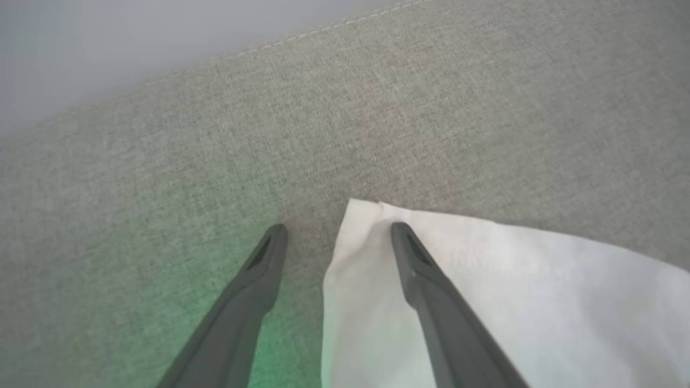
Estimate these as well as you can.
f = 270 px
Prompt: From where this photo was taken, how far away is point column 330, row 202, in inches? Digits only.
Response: 4.4

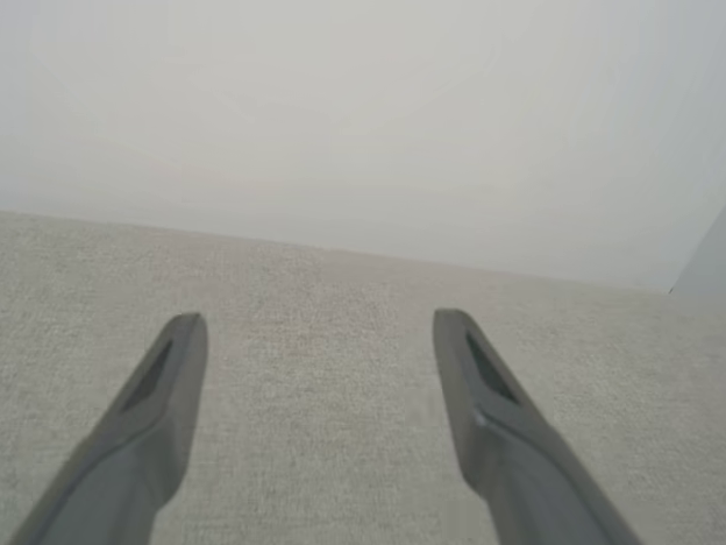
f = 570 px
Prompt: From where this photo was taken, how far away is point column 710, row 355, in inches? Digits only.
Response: 15.2

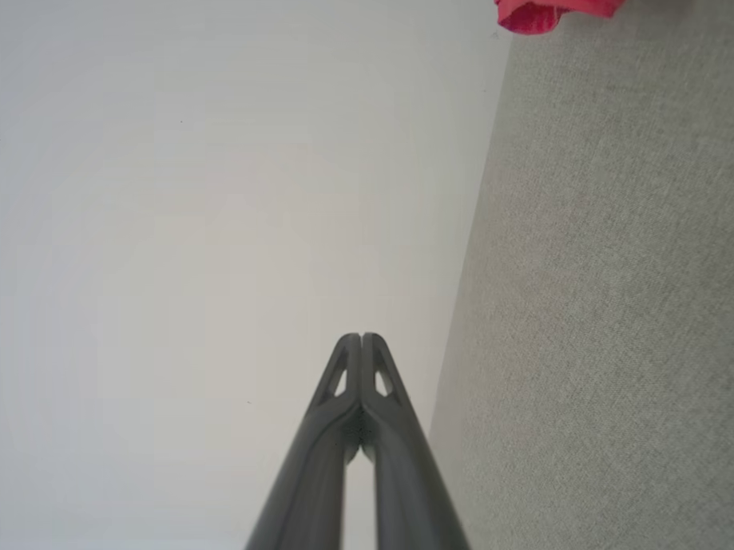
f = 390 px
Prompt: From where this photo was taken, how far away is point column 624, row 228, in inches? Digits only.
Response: 6.9

